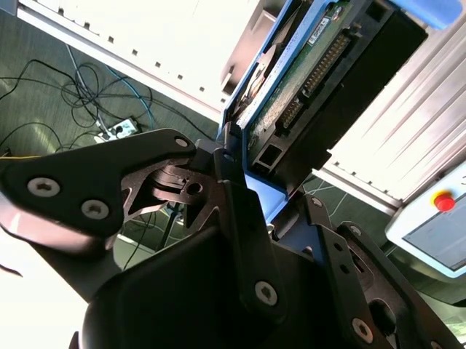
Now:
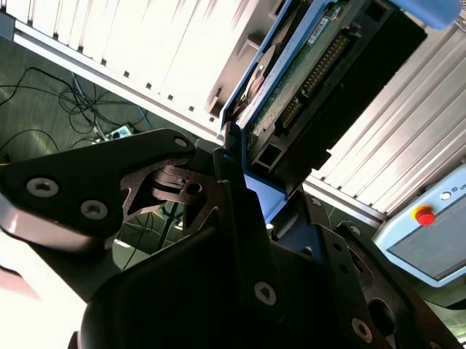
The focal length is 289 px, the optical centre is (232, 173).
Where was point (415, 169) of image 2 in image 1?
[433, 153]
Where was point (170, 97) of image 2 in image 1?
[180, 76]
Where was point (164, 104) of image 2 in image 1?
[173, 84]
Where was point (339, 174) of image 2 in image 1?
[354, 159]
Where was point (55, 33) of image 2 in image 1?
[61, 9]
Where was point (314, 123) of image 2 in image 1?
moved
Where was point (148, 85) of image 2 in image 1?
[157, 64]
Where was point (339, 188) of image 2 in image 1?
[354, 174]
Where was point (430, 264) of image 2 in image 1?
[447, 253]
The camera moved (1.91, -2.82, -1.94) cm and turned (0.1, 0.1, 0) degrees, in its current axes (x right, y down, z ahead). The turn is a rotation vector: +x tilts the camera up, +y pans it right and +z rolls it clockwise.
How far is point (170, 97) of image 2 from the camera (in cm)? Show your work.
In image 1: (180, 76)
Lens distortion: small
Corrected for the turn = (180, 76) rotated by (-0.1, -0.1, 0) degrees = (180, 77)
Disparity in y = 77 - 97 = -20 px
Pixels from centre = 77 - 173 = -96 px
Depth = (focal length * move down - pixels from centre * move ahead) / disparity = (289 * (-2.82) - (-96) * (-1.94)) / (-20) = (-814.98 - 186.24) / (-20) = -1001.22 / (-20) = 50.1 cm
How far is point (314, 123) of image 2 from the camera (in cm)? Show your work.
In image 1: it moved, so can't triangulate
Depth by eye: about 11.6 cm
